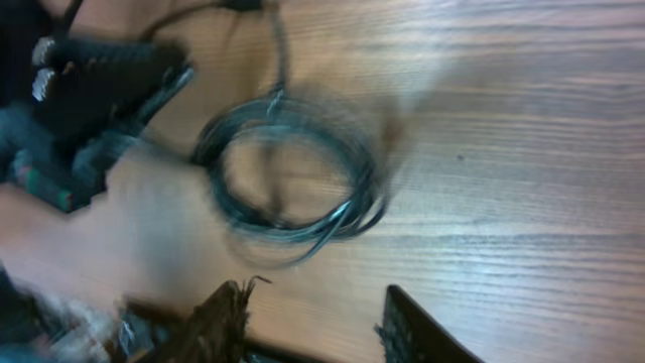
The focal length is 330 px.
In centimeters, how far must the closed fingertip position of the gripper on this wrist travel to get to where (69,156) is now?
13.7

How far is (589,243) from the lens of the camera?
0.21 meters

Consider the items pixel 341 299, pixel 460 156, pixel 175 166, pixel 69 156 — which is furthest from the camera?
pixel 175 166

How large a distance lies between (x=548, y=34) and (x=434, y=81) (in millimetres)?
64

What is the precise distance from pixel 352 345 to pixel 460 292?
13.8cm

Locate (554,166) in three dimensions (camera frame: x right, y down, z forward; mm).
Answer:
(148, -8, 204)

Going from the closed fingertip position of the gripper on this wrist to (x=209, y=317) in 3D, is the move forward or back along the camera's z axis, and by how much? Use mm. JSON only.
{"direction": "back", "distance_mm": 25}

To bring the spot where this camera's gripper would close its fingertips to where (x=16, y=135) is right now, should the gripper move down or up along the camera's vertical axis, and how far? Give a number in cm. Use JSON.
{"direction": "up", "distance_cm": 5.2}

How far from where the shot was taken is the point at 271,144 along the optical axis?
0.936 ft

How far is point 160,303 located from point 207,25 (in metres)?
0.40

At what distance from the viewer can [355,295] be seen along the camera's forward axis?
1.030 ft

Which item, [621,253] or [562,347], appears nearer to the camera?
[621,253]

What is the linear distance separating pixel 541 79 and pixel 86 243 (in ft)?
1.97

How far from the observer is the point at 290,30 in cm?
23.9

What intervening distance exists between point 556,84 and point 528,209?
82 mm

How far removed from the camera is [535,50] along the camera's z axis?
0.19 meters

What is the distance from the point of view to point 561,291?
232mm

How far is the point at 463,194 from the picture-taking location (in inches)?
9.22

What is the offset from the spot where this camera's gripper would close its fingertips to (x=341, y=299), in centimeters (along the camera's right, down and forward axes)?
(2.2, 8.4, 22.9)

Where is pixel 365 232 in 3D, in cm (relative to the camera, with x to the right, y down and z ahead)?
(4.0, 4.5, 28.1)

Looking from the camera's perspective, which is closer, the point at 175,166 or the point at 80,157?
the point at 80,157

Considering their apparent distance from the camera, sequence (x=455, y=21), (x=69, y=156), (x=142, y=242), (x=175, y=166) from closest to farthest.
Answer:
(x=69, y=156), (x=455, y=21), (x=175, y=166), (x=142, y=242)

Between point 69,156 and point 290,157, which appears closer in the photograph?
point 69,156

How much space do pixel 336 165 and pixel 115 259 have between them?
0.40 m

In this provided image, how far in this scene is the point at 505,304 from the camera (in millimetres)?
254

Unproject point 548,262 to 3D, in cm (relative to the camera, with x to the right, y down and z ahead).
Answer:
(16.2, 5.8, 22.8)

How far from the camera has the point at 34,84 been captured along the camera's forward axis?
134mm
